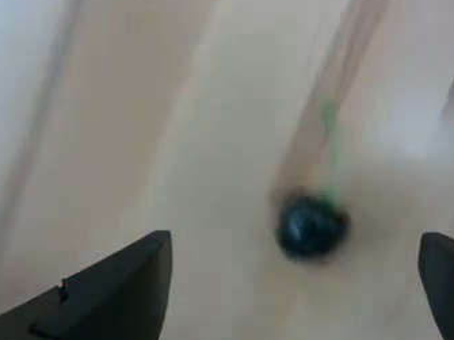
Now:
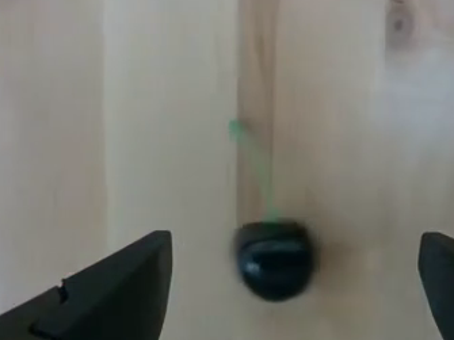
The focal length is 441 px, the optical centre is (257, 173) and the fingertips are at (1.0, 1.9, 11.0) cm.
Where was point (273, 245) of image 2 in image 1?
[314, 215]
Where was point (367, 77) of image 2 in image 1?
[426, 115]
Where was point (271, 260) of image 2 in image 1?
[310, 228]
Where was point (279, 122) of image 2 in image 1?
[340, 123]
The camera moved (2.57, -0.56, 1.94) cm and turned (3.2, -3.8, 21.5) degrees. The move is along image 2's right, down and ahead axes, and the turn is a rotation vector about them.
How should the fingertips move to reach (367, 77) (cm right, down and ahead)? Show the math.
Match in image 1: (426, 115)
Lens distortion: small
With the camera's turn undone = (426, 115) rotated by (-3.2, 3.8, -21.5) degrees = (429, 74)
Parallax in x = 429 - 367 = 62 px
Pixels from centre = 429 - 257 = 172 px
Depth = (focal length * move right - pixels from centre * move ahead) / parallax = (441 * 2.57 - 172 * 1.94) / 62 = (1133.37 - 333.68) / 62 = 799.69 / 62 = 12.9 cm
Right of the camera = (x - centre x) * depth / focal length = (367 - 257) * 12.9 / 441 = 3.2 cm
Down from the camera = (y - centre y) * depth / focal length = (77 - 173) * 12.9 / 441 = -2.8 cm
Offset = (right, down, depth) - fingertips = (3.2, -2.8, 12.9) - (1.0, 1.9, 11.0) = (2.2, -4.7, 1.9) cm
Between the fingers? no
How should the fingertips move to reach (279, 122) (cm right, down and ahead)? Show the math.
Match in image 1: (340, 123)
Lens distortion: small
With the camera's turn undone = (340, 123) rotated by (-3.2, 3.8, -21.5) degrees = (350, 114)
Parallax in x = 350 - 279 = 71 px
Pixels from centre = 350 - 257 = 93 px
Depth = (focal length * move right - pixels from centre * move ahead) / parallax = (441 * 2.57 - 93 * 1.94) / 71 = (1133.37 - 180.42) / 71 = 952.95 / 71 = 13.4 cm
Right of the camera = (x - centre x) * depth / focal length = (279 - 257) * 13.4 / 441 = 0.7 cm
Down from the camera = (y - centre y) * depth / focal length = (122 - 173) * 13.4 / 441 = -1.5 cm
Offset = (right, down, depth) - fingertips = (0.7, -1.5, 13.4) - (1.0, 1.9, 11.0) = (-0.3, -3.4, 2.4) cm
Between the fingers? no
